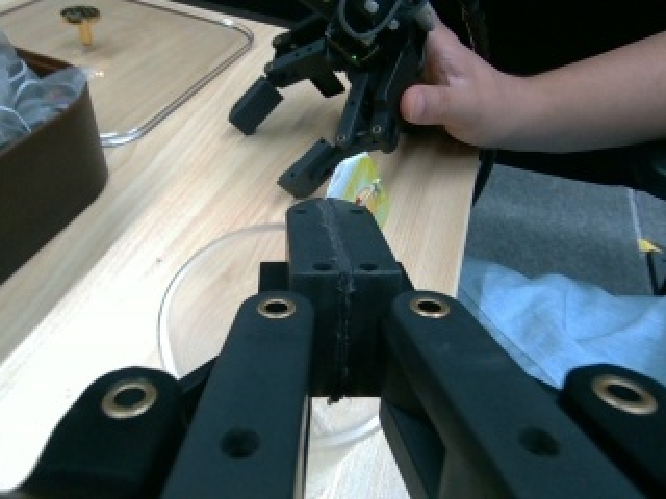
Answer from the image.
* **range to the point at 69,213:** 25.0 centimeters
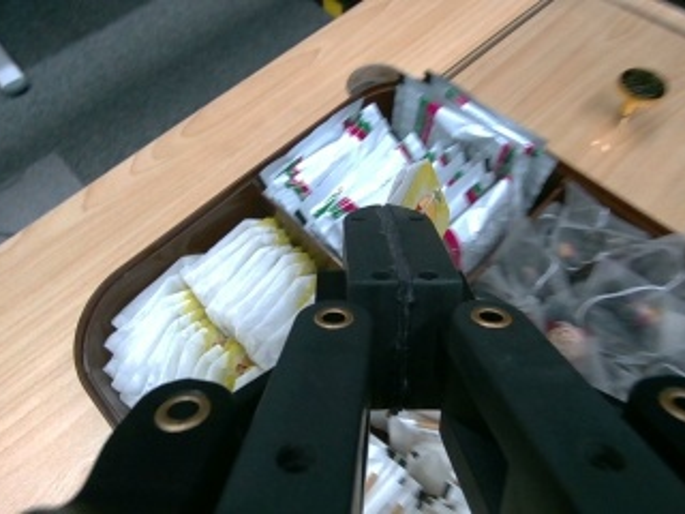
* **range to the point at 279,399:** 6.0 centimeters
